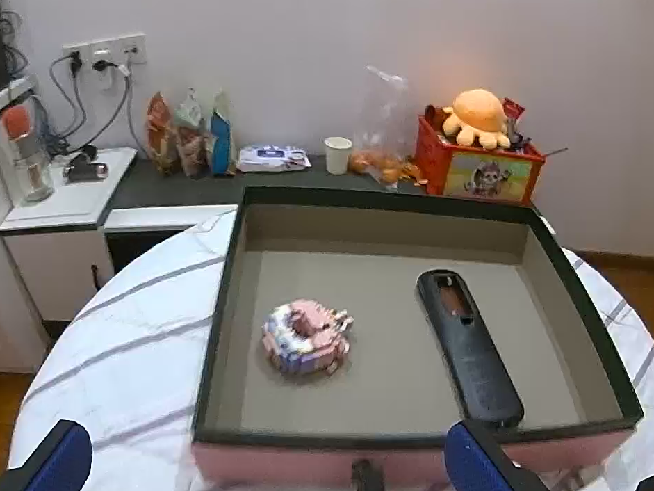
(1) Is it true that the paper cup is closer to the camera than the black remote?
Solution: no
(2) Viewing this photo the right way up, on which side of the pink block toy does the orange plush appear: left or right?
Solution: right
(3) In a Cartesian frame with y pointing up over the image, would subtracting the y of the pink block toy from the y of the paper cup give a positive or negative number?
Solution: positive
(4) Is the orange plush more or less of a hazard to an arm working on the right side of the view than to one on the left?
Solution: more
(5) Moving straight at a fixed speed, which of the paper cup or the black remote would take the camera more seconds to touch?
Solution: the paper cup
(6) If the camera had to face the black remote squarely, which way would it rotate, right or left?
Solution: right
